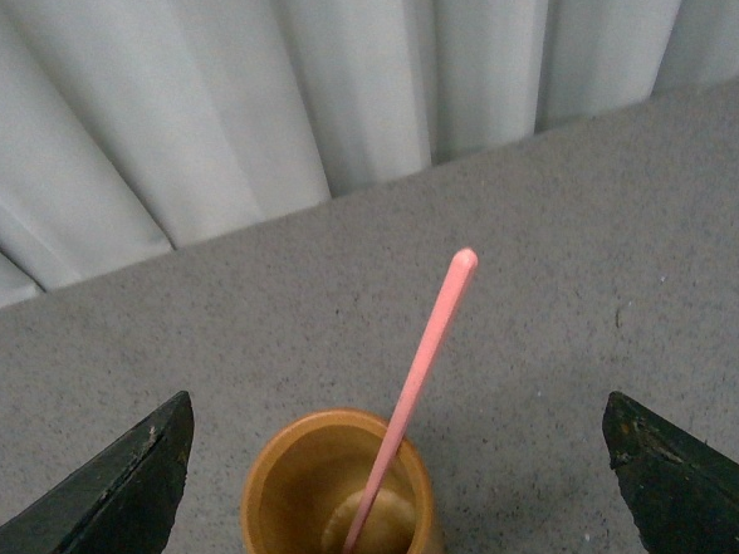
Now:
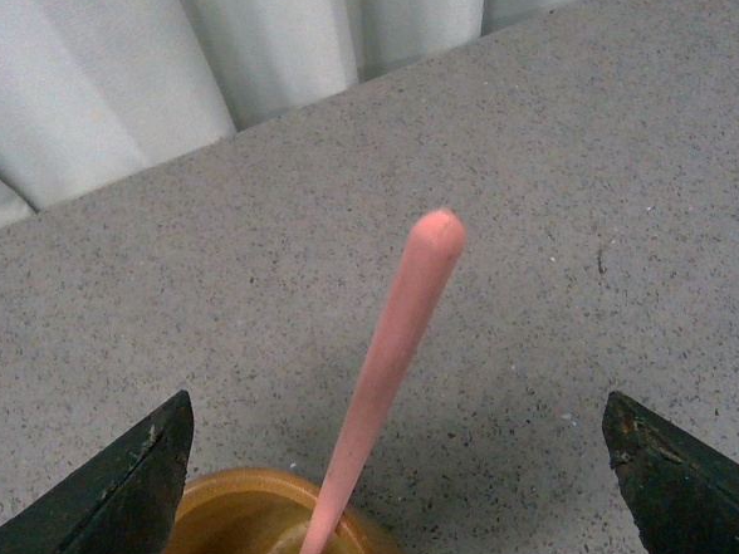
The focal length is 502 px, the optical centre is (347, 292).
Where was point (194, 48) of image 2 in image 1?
[309, 136]
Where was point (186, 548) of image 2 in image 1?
[297, 464]
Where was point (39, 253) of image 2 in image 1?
[176, 279]
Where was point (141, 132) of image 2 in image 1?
[262, 195]
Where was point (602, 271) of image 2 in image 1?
[618, 326]
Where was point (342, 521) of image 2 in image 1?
[403, 442]
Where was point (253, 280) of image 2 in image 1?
[338, 312]
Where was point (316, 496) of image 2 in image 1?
[386, 426]
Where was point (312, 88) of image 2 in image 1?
[394, 168]
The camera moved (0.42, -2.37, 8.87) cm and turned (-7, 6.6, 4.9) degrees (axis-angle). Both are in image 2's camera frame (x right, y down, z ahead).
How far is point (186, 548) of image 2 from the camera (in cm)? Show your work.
Match in image 1: (297, 464)
Lens distortion: small
Corrected for the turn = (297, 464) rotated by (7, -6.6, -4.9) degrees = (253, 406)
Disparity in y = 406 − 548 = -142 px
Pixels from centre = 406 − 292 = 114 px
Depth = (focal length × move down − pixels from centre × move ahead) / disparity = (502 × (-2.37) − 114 × 8.87) / (-142) = (-1189.74 − 1011.18) / (-142) = -2200.92 / (-142) = 15.5 cm
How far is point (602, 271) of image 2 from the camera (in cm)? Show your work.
Match in image 1: (618, 326)
Lens distortion: small
Corrected for the turn = (618, 326) rotated by (7, -6.6, -4.9) degrees = (547, 245)
Disparity in x = 547 − 602 = -55 px
Pixels from centre = 547 − 347 = 200 px
Depth = (focal length × move right − pixels from centre × move ahead) / disparity = (502 × 0.42 − 200 × 8.87) / (-55) = (210.84 − 1774) / (-55) = -1563.16 / (-55) = 28.4 cm
